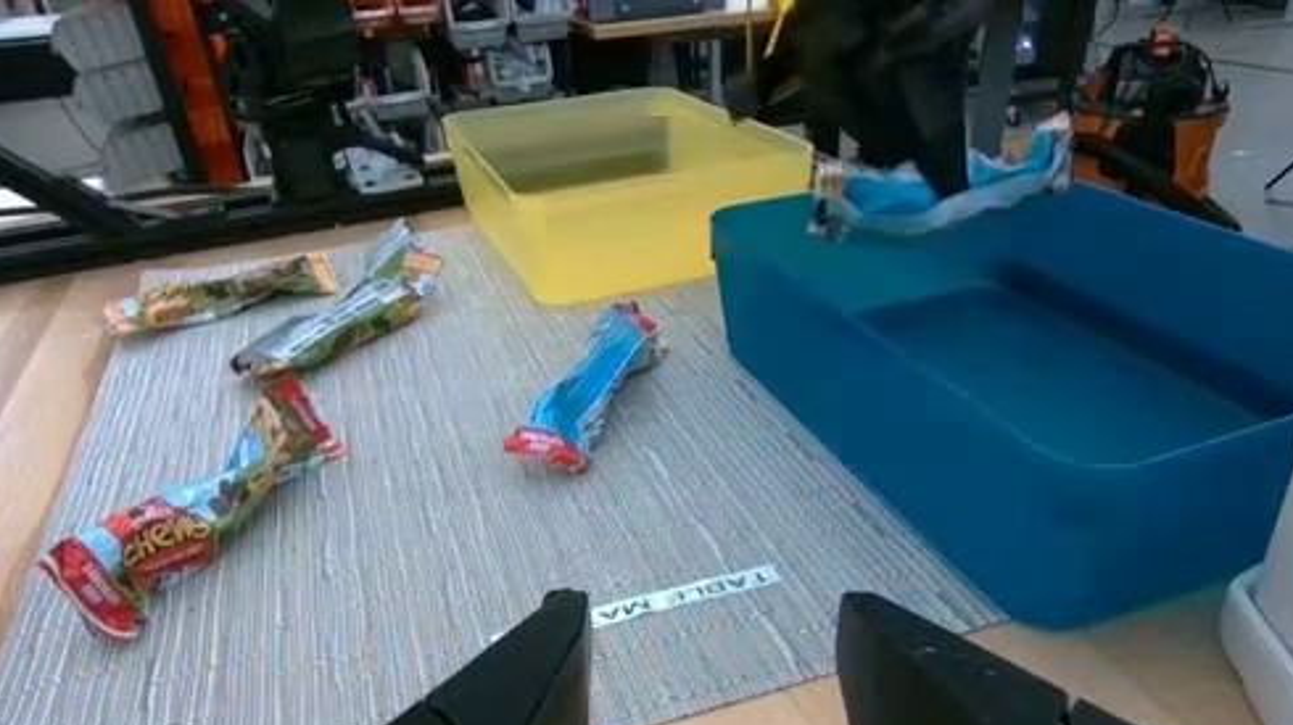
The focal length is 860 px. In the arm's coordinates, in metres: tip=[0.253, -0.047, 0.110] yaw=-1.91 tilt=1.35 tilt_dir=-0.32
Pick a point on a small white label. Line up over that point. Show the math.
Small white label: at (684, 594)
Where the gripper would land: below the image
Offset right in the image ≈ -0.003 m
Offset up in the image ≈ 0.147 m
Image right, in the arm's axes = (cos(yaw), sin(yaw)) = (cos(-1.91), sin(-1.91)) = (-0.333, -0.943)
Image up, in the arm's axes = (-sin(yaw), cos(yaw)) = (0.943, -0.333)
Move = offset right · image right + offset up · image up = -0.003 · (-0.333, -0.943) + 0.147 · (0.943, -0.333) = (0.140, -0.046) m
Goal = tip + move = (0.253, -0.047) + (0.140, -0.046) = (0.393, -0.093) m
Length of the move = √(0.140² + (-0.046)²) = 0.147 m
Lined up already (within 0.02 m)? 0.147 ≥ 0.02, so no
